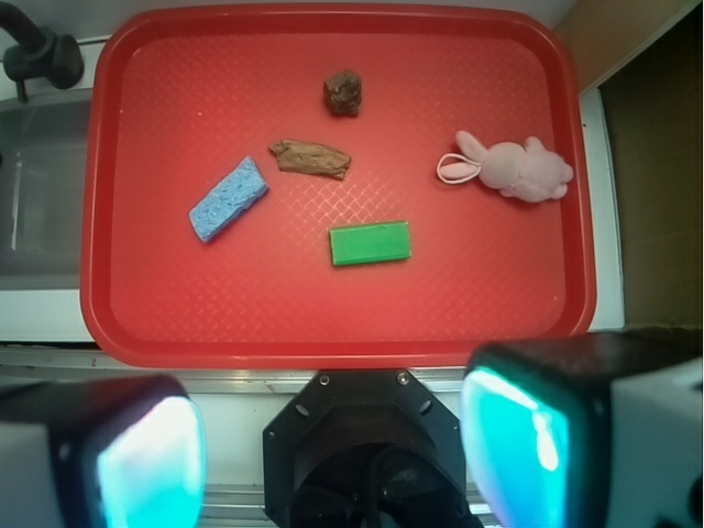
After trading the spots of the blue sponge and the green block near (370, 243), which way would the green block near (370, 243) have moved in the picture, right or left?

left

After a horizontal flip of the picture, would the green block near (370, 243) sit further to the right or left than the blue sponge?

left

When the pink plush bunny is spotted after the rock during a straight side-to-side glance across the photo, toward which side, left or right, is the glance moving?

right

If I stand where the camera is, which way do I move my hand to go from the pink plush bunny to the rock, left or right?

left

